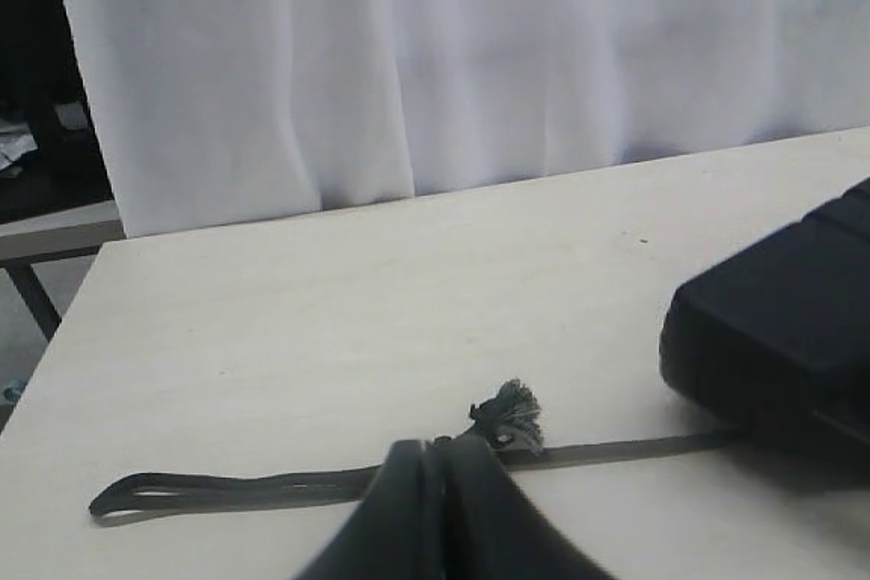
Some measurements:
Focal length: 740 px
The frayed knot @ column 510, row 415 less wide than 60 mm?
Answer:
yes
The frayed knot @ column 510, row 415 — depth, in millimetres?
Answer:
Depth: 385 mm.
